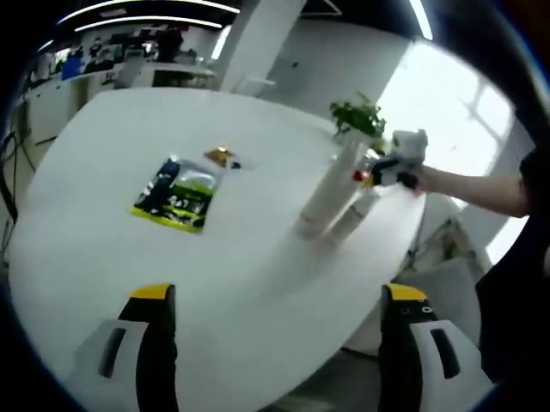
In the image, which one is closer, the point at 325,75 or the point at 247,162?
the point at 247,162

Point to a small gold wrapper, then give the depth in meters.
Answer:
(221,155), 0.386 meters

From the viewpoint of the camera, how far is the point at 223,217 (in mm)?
269

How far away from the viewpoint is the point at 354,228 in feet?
0.944

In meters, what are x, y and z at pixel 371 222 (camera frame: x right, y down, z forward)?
(0.249, 0.046, 0.447)

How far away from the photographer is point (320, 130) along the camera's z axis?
1.043 meters

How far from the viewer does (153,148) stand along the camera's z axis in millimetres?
312

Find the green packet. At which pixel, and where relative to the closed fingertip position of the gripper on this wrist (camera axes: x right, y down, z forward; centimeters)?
(177, 195), offset (-15.7, -6.7, 13.2)

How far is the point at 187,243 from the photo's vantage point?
8.40 inches

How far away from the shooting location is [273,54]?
87.31 inches

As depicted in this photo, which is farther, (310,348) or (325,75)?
(325,75)

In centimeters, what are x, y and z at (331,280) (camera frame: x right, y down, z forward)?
(8.1, 11.7, 26.1)

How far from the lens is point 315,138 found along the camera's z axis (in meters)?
0.819

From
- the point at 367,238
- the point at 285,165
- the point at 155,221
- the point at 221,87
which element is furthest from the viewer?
the point at 221,87

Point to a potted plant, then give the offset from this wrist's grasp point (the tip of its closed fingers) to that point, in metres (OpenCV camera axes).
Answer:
(359, 115), offset (0.443, -0.544, 0.721)

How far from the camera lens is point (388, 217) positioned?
0.526 metres

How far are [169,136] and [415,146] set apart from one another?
544mm

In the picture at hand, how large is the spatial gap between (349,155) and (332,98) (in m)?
2.852

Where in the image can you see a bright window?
[447,103]

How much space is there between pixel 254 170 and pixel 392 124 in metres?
2.412

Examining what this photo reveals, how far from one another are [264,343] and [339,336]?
0.108 m

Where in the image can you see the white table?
(112, 249)
